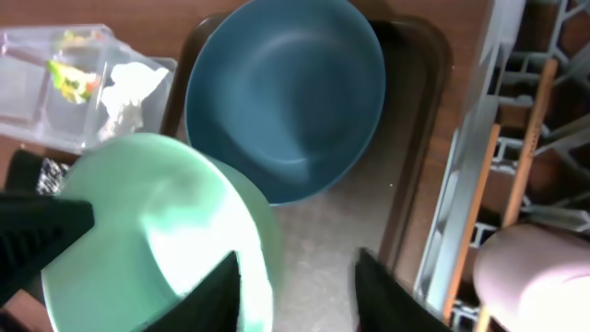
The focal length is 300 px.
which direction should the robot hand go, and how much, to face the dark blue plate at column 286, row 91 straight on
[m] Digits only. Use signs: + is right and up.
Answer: [-0.008, +0.010]
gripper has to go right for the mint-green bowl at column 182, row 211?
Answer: No
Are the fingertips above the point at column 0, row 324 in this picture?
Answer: Yes
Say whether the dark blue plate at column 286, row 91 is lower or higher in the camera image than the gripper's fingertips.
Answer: Higher
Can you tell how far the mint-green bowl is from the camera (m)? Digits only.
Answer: 0.159
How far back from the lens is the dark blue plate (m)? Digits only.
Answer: 0.318
